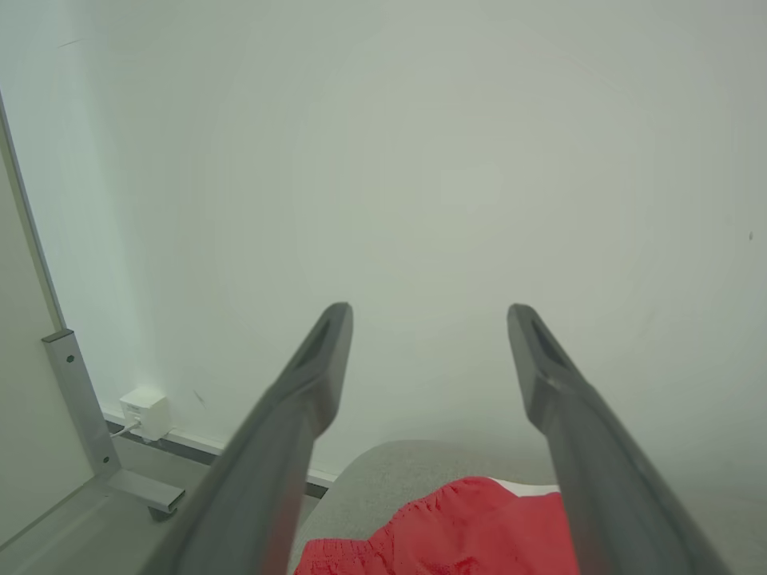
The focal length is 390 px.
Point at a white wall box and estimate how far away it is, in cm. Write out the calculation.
Position in the image: (145, 411)
Edge pixels: (141, 386), (152, 440)
Size in the image = √((152 − 141)² + (440 − 386)²) = 55 px
Physical size ≈ 11.8 cm
Depth = focal length × physical size / size in the image = 390 × 11.8 / 55 = 83.7 cm
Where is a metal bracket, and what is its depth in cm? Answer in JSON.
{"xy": [85, 406], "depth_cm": 65.6}
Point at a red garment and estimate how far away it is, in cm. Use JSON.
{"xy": [455, 526], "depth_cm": 30.0}
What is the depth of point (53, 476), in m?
0.623
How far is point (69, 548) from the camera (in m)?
0.652
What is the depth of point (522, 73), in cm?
45.5
